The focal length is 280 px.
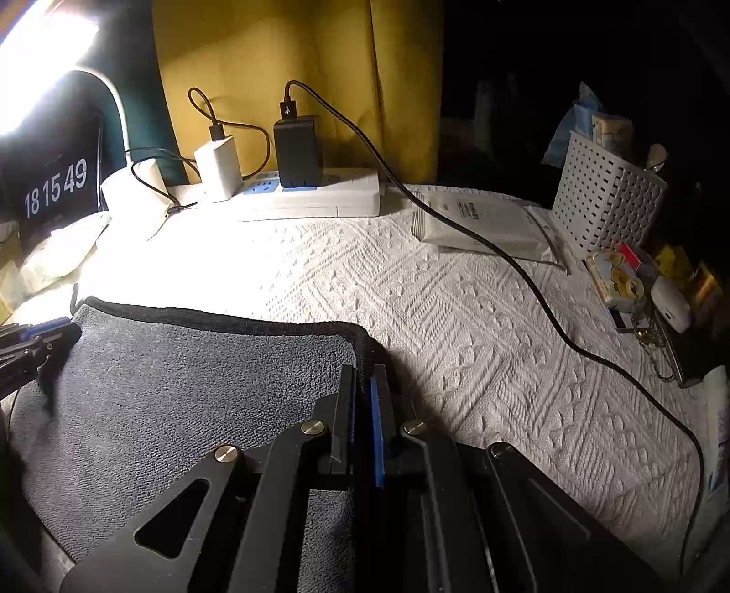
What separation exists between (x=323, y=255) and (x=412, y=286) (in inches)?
2.95

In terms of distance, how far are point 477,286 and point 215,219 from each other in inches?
9.97

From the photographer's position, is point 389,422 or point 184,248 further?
point 184,248

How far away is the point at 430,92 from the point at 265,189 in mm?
195

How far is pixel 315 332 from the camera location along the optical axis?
0.151 m

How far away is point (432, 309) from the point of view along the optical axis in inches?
7.09

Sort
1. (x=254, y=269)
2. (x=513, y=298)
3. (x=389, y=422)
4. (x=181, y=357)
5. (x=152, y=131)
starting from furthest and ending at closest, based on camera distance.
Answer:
(x=152, y=131) > (x=254, y=269) > (x=513, y=298) > (x=181, y=357) > (x=389, y=422)

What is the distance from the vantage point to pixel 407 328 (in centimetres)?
16.9

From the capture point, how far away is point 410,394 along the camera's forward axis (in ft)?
0.454

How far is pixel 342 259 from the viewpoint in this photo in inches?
8.46

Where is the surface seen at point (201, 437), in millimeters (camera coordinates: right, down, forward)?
(-77, 67, 107)

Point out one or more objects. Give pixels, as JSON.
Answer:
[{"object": "cable", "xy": [524, 274]}]

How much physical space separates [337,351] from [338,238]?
0.400 ft

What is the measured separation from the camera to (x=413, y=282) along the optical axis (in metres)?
0.197

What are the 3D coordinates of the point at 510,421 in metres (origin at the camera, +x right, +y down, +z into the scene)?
(0.079, 0.066, 0.123)

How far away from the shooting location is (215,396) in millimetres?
123

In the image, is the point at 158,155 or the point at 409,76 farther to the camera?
the point at 158,155

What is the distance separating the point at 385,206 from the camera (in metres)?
0.275
